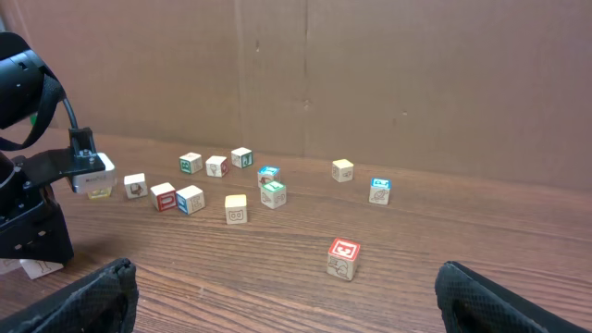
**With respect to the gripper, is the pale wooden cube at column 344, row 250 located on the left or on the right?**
Right, no doubt.

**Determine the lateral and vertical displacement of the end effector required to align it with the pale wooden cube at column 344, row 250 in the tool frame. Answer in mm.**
It's 56 mm right and 154 mm down in the gripper's frame.

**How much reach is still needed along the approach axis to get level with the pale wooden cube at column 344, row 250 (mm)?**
The pale wooden cube at column 344, row 250: 194 mm.

